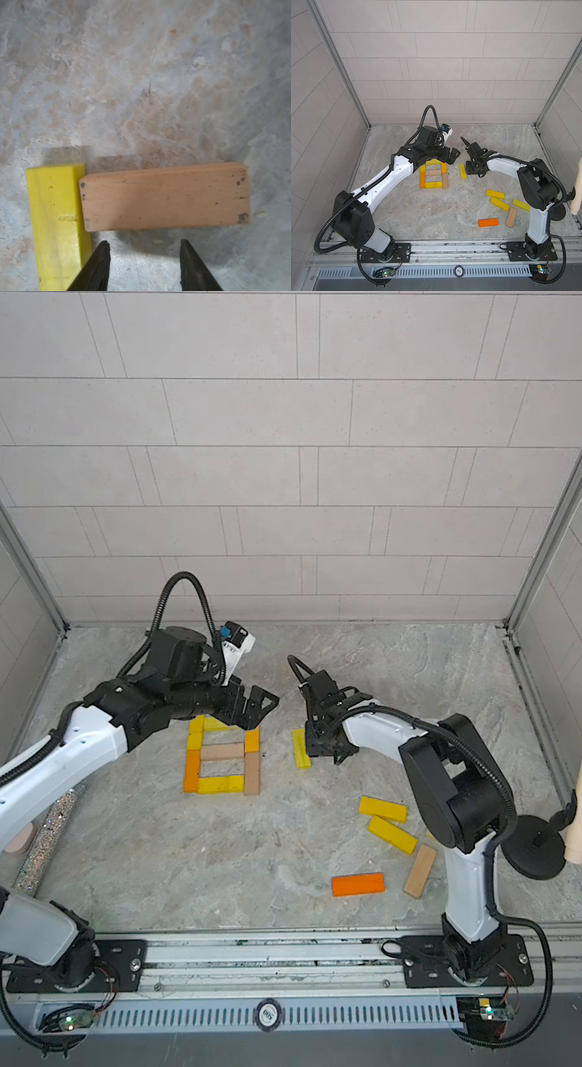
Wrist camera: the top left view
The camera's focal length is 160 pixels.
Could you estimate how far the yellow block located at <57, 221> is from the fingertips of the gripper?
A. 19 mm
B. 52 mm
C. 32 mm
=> B
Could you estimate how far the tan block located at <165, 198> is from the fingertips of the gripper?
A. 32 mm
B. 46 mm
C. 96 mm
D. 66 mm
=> A
